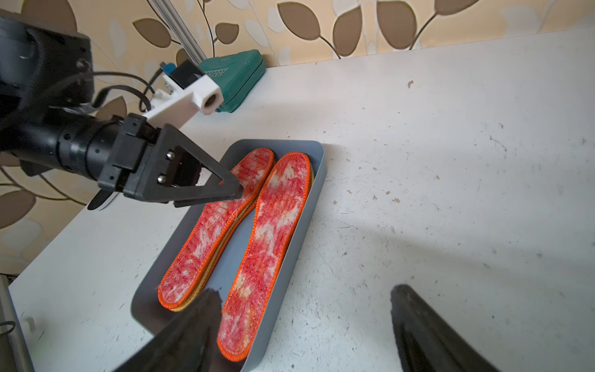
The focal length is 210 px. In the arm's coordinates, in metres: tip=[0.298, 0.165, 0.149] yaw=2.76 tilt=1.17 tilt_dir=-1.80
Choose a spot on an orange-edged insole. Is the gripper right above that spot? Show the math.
Orange-edged insole: pixel (286, 189)
Spot straight below the gripper: (352, 334)
Error right in the image ≈ -0.064 m
Error up in the image ≈ 0.153 m
Image right, in the arm's axes = (cos(yaw), sin(yaw)) = (cos(2.76), sin(2.76)) = (-0.928, 0.372)
Image up, in the arm's axes = (-sin(yaw), cos(yaw)) = (-0.372, -0.928)
Move = error right × image right + error up × image up = -0.064 × (-0.928, 0.372) + 0.153 × (-0.372, -0.928) = (0.002, -0.166) m
New position = tip + move = (0.298, 0.165) + (0.002, -0.166) = (0.300, -0.001) m
Distance to move = √(0.002² + (-0.166)²) = 0.166 m
Lined up (within 0.02 m)? 0.166 ≥ 0.02, so no
